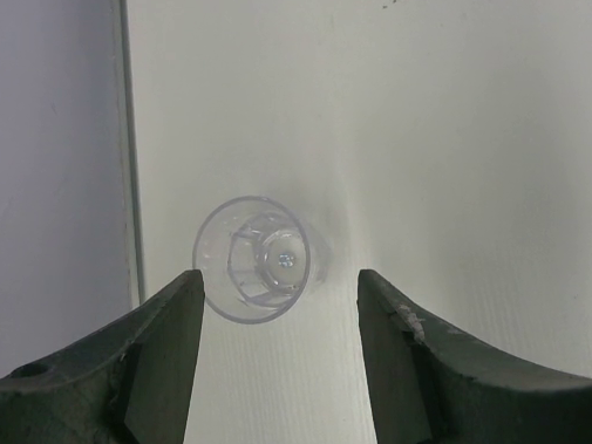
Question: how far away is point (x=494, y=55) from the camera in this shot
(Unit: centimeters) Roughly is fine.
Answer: 35

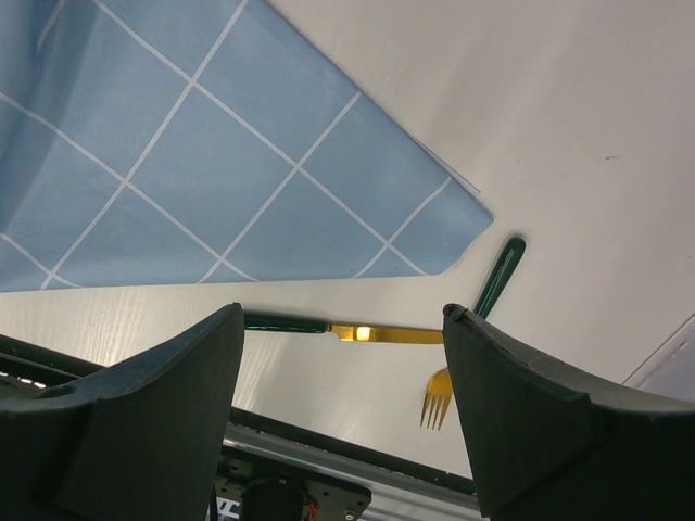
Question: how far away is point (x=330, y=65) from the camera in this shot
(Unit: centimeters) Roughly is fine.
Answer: 26

